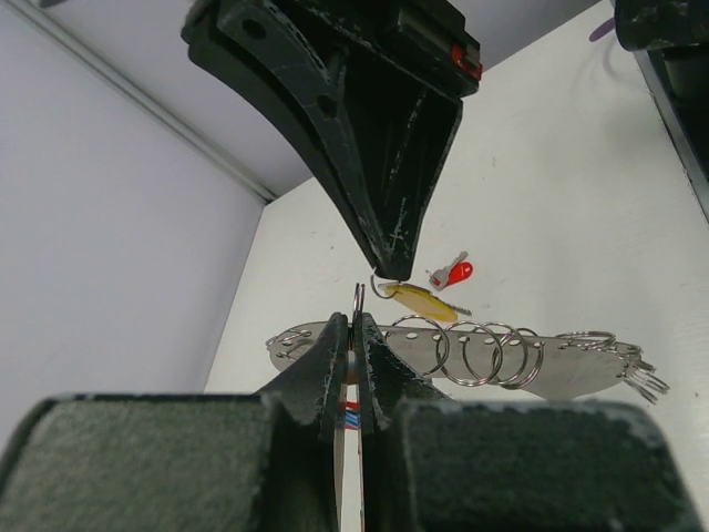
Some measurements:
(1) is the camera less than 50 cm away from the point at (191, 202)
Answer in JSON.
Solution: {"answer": false}
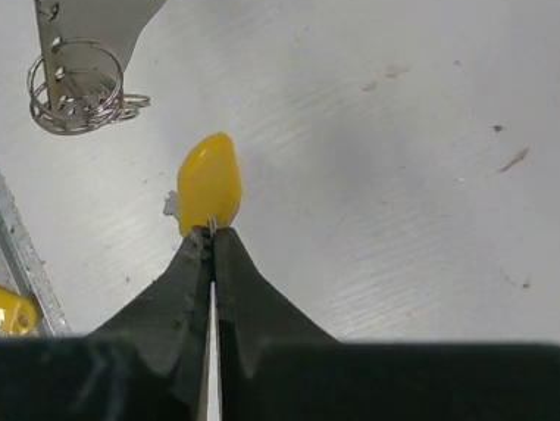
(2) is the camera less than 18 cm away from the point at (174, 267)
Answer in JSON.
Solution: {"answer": true}
